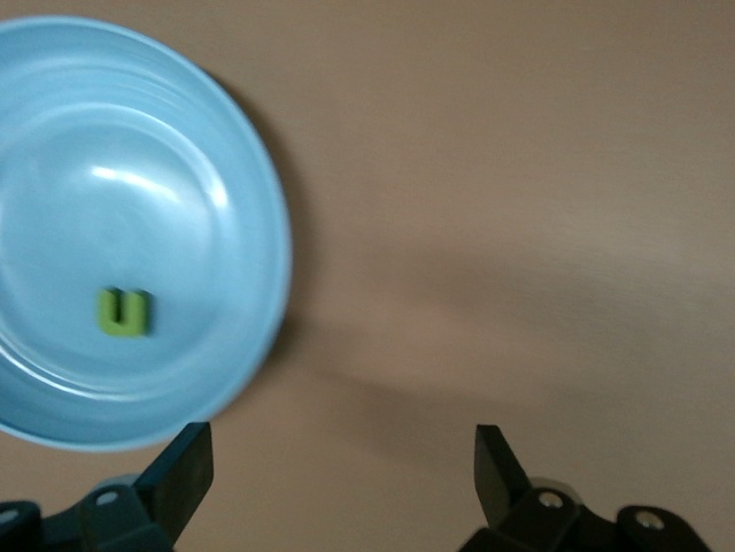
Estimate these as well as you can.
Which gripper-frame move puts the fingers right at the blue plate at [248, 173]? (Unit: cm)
4.6 left; 10.8 up; 5.0 forward
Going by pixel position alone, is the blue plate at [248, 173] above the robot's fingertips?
yes
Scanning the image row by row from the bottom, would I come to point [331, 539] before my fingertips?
yes
